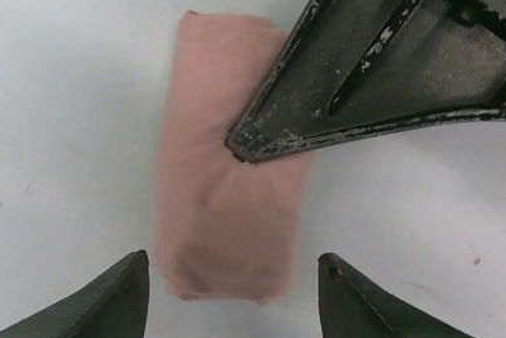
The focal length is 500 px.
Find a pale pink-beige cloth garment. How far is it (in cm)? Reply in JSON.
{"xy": [227, 212], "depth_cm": 16.8}
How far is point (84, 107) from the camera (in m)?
0.18
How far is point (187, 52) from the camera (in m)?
0.16
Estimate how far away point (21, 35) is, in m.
0.17
